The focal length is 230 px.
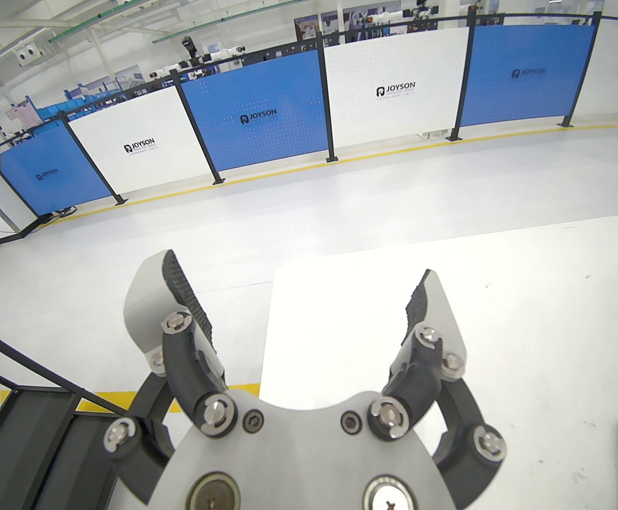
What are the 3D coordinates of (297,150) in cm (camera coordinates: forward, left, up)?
(269.5, 3.5, 129.1)

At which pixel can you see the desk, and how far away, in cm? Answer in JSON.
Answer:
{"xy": [335, 328], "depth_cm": 37.5}

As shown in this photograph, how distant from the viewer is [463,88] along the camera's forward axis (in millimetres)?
2275

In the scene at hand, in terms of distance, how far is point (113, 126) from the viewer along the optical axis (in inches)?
94.47

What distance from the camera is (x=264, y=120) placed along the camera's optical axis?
2.464 metres

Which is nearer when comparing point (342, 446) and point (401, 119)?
point (342, 446)

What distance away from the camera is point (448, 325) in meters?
0.094

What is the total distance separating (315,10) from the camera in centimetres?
358.1

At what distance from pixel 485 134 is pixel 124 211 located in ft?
14.140

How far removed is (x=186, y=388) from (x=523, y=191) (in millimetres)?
2457

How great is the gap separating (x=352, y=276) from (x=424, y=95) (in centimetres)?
284.4

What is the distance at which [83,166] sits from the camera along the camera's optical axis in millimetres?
2621

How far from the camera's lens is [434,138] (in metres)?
2.629

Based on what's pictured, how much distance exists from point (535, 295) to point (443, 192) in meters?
1.798

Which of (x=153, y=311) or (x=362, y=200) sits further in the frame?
(x=362, y=200)

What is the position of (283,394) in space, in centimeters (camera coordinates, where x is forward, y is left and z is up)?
(31.7, 2.4, -18.5)

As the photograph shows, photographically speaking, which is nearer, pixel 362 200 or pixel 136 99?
pixel 362 200

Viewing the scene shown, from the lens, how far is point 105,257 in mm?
2011
